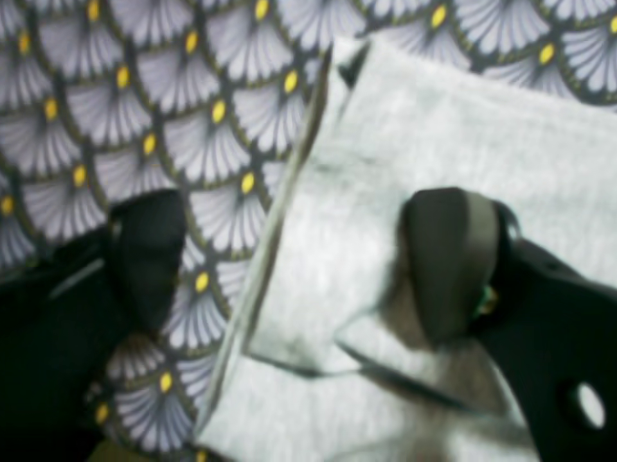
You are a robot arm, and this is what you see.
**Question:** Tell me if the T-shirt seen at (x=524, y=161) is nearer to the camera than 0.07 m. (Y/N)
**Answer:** N

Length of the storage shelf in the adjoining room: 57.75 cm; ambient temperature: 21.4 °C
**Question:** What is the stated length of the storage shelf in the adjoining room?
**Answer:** 57.75 cm

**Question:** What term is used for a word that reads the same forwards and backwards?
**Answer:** Such a word is called a palindrome.

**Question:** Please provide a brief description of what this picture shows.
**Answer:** A light grey piece of fabric, partly folded, lies on a surface with a fan-shaped pattern in dark, pale and yellow tones, with dark gripper fingers at the left and right edges.

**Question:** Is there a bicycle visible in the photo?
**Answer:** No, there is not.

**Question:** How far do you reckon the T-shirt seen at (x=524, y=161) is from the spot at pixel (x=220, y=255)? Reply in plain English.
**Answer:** Going straight from the T-shirt seen at (x=524, y=161) to the spot at pixel (x=220, y=255) covers 0.108 m.

